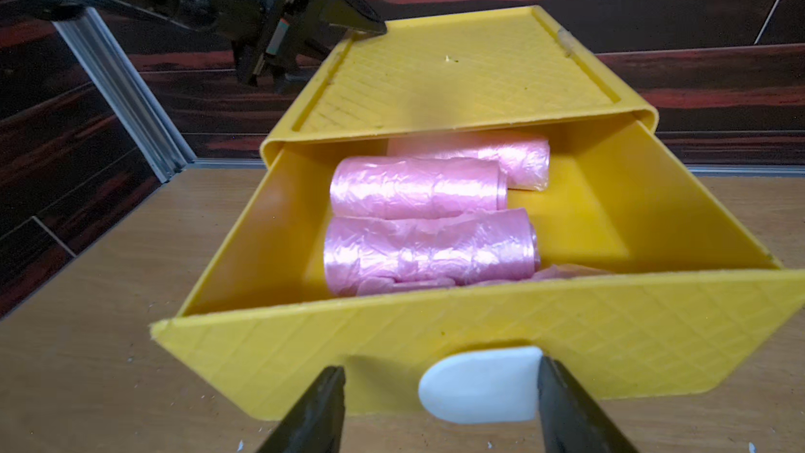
- Gripper-view vertical move to the purple roll at [468, 249]: Up
- Gripper-view vertical move to the pink roll at [394, 188]: Up
- tool tip to the purple roll at [468, 249] along axis: 5 cm
- the pink roll at [394, 188] side-to-side offset: 2 cm left
- lateral correction for the purple roll at [468, 249]: Right
- depth reading for the pink roll at [394, 188]: 16 cm
